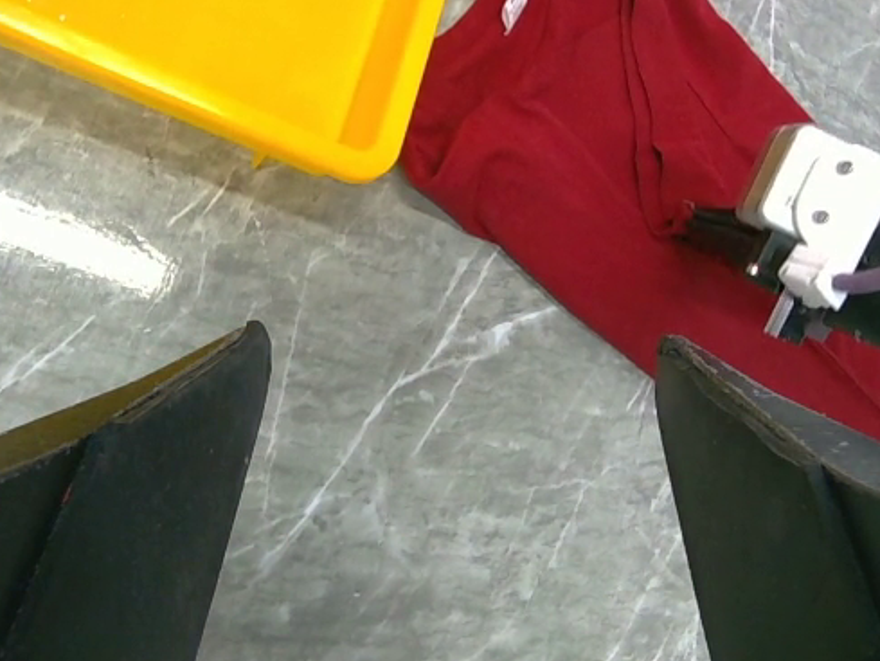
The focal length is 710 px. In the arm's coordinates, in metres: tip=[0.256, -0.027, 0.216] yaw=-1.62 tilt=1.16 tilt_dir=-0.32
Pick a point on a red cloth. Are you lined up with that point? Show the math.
Red cloth: at (569, 134)
Going straight down, the gripper lands at: (245, 377)
Offset right in the picture ≈ 0.171 m
Offset up in the picture ≈ 0.149 m
Picture right, in the arm's axes = (cos(yaw), sin(yaw)) = (cos(-1.62), sin(-1.62)) = (-0.049, -0.999)
Picture up, in the arm's axes = (-sin(yaw), cos(yaw)) = (0.999, -0.049)
Move = offset right × picture right + offset up × picture up = 0.171 × (-0.049, -0.999) + 0.149 × (0.999, -0.049) = (0.140, -0.178) m
Target = tip + move = (0.256, -0.027) + (0.140, -0.178) = (0.396, -0.205) m
Length of the move = √(0.140² + (-0.178)²) = 0.226 m
Lined up (within 0.02 m)? 0.226 ≥ 0.02, so no
